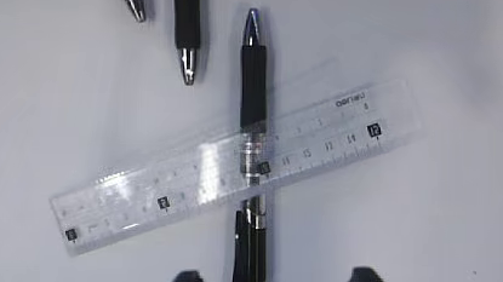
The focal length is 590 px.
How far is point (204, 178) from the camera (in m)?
0.269
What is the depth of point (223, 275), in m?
0.279
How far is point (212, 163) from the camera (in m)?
0.269
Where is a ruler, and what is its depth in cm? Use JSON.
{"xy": [371, 119], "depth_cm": 24.3}
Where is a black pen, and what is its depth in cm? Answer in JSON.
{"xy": [250, 276], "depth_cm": 26.8}
